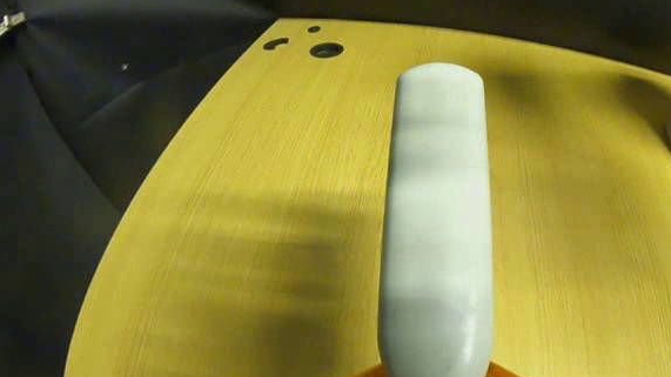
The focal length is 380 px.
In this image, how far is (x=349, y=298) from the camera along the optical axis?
1.019 ft

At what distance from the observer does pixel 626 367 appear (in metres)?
0.220

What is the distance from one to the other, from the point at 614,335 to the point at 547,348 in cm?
7.0

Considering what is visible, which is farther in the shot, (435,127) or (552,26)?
(552,26)

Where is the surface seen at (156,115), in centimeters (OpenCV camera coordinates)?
(-31.4, -13.8, 58.7)

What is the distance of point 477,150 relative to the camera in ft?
0.392

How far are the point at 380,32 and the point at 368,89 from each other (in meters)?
0.204

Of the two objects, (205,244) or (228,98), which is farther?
(228,98)

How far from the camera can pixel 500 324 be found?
27.6cm

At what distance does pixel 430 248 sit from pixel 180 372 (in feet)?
0.956

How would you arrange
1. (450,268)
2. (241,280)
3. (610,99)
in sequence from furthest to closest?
(610,99), (241,280), (450,268)

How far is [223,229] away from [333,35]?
0.446m

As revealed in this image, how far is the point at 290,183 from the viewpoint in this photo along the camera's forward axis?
1.331 feet

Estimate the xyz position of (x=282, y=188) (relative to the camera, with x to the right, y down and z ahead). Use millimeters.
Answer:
(-57, 0, 403)

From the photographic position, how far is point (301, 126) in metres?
0.469

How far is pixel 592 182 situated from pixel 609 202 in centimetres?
3.6

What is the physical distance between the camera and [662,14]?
0.398m

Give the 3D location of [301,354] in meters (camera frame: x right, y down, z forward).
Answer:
(-0.035, 0.151, 0.281)

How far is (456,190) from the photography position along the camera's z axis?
0.113 metres

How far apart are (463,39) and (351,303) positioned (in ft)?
1.788

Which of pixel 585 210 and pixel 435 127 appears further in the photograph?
pixel 585 210

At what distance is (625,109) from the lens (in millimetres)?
445

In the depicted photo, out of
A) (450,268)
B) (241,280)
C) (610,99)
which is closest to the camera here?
(450,268)
